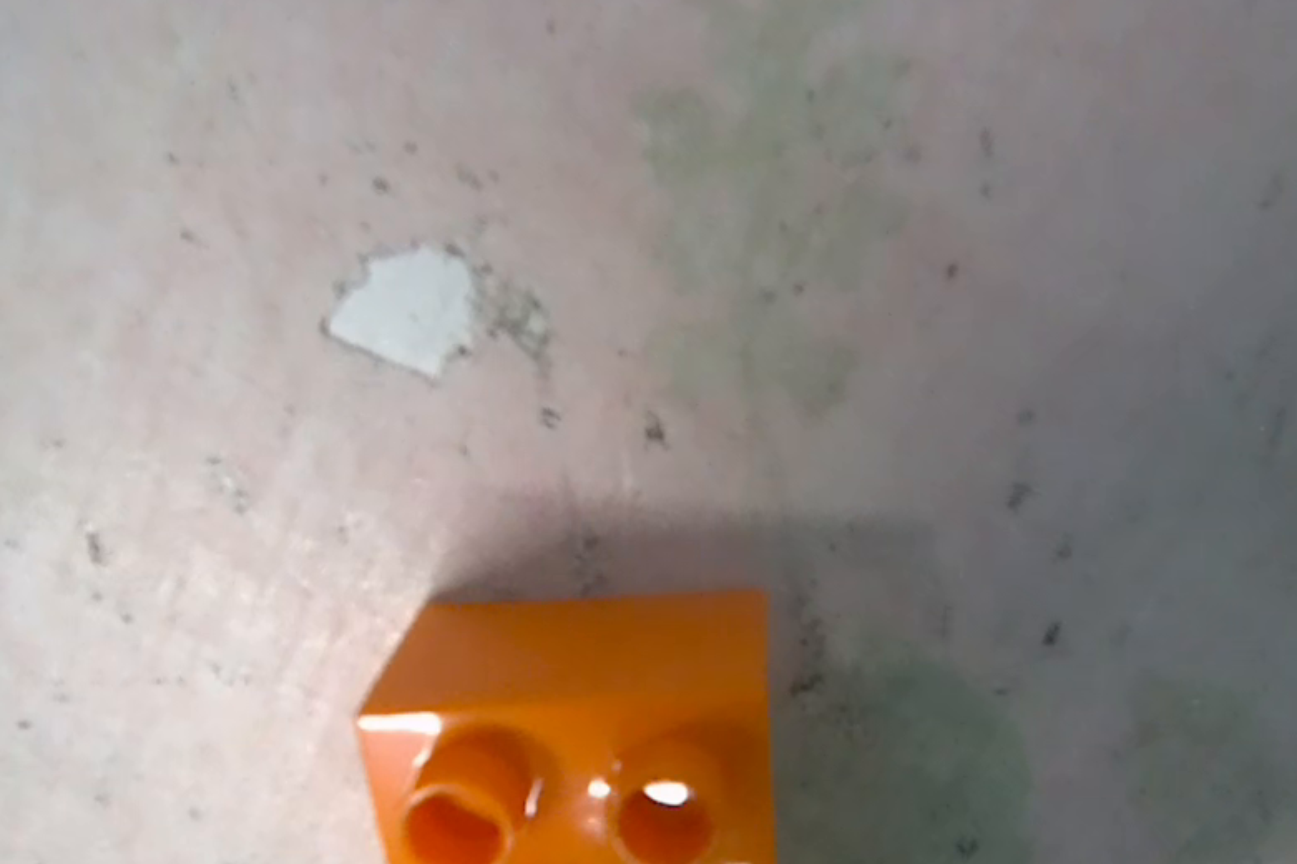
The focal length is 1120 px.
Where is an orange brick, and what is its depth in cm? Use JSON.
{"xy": [560, 733], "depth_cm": 8.6}
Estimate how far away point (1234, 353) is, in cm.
9.6
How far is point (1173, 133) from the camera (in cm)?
8.9
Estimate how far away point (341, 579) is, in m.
0.104
